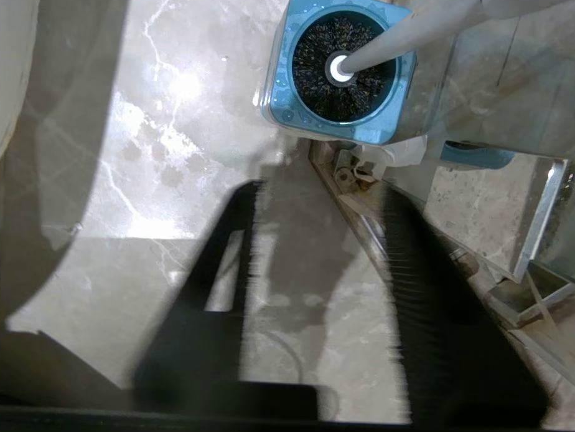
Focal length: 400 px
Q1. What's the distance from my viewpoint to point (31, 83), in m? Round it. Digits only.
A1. 0.43

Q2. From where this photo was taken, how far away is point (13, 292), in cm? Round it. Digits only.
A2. 48

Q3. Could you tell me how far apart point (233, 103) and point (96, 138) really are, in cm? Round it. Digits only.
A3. 16

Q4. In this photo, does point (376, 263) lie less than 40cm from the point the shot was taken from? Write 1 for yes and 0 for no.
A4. 0

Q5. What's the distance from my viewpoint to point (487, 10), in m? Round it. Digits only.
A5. 0.13

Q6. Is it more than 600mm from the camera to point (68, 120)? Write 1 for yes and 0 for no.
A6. 0

